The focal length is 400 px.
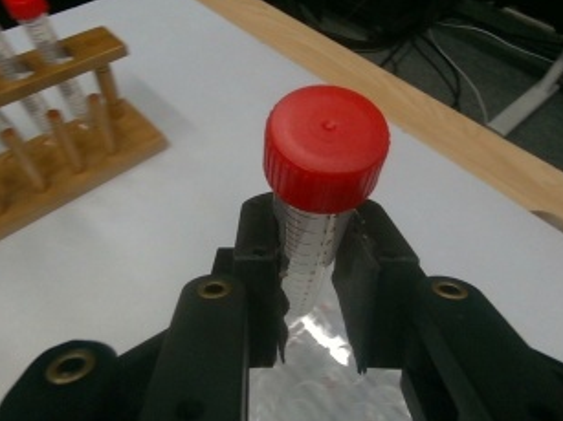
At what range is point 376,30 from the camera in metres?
1.481

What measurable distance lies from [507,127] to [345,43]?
63.9cm

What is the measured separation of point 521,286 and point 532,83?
1.599 m

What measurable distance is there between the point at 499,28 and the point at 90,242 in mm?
2008

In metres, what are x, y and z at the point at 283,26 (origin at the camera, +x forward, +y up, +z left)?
(0.520, 0.242, -0.002)

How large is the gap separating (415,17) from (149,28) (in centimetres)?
133.6

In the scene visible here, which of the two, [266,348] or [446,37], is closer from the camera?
[266,348]

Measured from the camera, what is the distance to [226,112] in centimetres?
38.3

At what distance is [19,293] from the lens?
25.9 centimetres

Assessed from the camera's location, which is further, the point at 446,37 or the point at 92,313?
the point at 446,37

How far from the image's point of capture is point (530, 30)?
1777 mm

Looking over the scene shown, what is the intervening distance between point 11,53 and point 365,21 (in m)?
1.408

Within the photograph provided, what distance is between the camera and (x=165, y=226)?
0.301 m

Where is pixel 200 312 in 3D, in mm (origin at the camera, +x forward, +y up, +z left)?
(64, -16, 13)

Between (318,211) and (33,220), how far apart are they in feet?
0.973

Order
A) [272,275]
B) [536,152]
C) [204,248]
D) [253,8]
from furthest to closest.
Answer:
[536,152]
[253,8]
[204,248]
[272,275]

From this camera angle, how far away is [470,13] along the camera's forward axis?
182.4 cm

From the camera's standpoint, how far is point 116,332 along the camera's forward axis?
0.251 meters

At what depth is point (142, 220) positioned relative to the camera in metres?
0.302

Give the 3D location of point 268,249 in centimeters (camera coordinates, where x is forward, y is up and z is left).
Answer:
(7.7, -0.8, 0.3)

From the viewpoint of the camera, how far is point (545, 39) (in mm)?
1733

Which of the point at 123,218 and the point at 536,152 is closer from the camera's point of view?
the point at 123,218

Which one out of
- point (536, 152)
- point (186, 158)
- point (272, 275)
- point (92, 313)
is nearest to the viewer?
point (272, 275)
